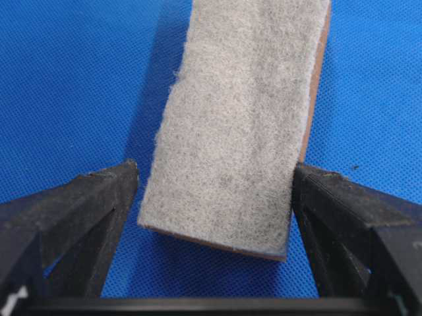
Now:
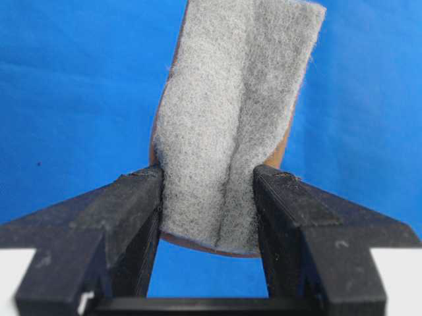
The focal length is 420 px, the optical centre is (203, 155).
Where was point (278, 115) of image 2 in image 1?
moved
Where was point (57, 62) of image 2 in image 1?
out of view
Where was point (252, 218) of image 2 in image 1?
moved
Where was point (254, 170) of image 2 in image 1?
moved
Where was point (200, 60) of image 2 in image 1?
moved
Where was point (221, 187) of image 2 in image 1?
moved
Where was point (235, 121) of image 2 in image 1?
moved
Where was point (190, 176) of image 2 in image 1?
moved
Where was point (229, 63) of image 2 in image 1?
moved
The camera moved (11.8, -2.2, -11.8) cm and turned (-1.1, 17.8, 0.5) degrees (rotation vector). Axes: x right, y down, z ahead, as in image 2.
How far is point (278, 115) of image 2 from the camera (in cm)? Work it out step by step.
Match in image 1: it moved, so can't triangulate
Estimated depth ≈ 13.4 cm
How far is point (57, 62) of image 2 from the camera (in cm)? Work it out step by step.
Match in image 1: out of view, so can't triangulate
Estimated depth ≈ 30.2 cm
